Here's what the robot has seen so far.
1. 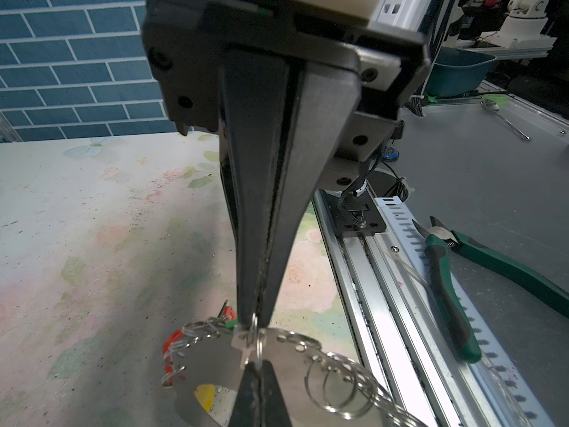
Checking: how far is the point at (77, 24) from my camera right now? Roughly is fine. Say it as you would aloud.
Forty-six centimetres
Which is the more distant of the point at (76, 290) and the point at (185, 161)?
The point at (185, 161)
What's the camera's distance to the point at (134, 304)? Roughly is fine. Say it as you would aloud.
Twenty-five centimetres
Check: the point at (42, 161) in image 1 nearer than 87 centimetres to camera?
Yep
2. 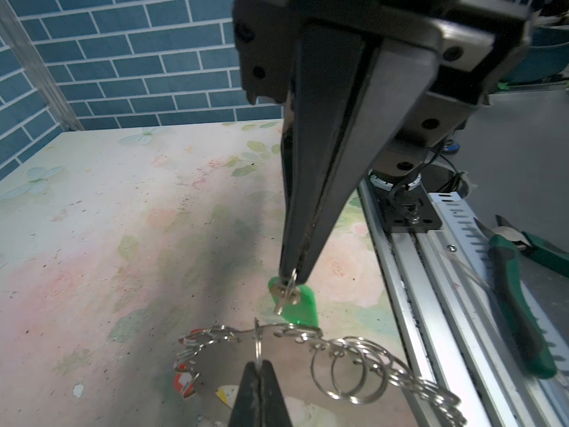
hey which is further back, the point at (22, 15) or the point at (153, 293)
The point at (22, 15)
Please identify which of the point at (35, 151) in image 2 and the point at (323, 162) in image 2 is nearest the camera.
The point at (323, 162) in image 2
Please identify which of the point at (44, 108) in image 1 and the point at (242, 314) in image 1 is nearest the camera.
The point at (242, 314) in image 1
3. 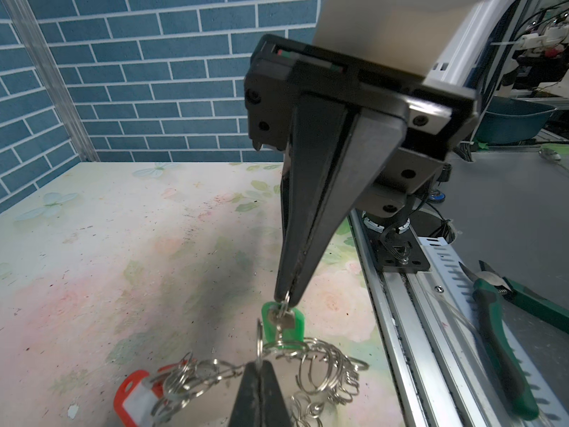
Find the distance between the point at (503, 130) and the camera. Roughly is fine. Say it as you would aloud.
Sixty-seven centimetres
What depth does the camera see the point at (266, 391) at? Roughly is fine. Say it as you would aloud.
Seven centimetres
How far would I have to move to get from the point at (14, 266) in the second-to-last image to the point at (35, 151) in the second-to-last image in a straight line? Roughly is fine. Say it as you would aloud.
Forty-one centimetres
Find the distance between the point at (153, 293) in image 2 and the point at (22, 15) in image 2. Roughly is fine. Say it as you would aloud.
Sixty-eight centimetres
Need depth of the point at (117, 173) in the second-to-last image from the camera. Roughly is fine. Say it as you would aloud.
Forty-five centimetres
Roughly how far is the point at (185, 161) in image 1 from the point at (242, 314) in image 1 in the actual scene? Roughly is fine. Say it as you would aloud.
Forty-six centimetres
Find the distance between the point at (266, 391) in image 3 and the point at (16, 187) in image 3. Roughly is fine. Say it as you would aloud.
Seventy-six centimetres
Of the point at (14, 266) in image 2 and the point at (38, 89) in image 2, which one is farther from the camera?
The point at (38, 89) in image 2
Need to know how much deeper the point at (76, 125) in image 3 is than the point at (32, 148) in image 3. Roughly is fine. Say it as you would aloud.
Ten centimetres
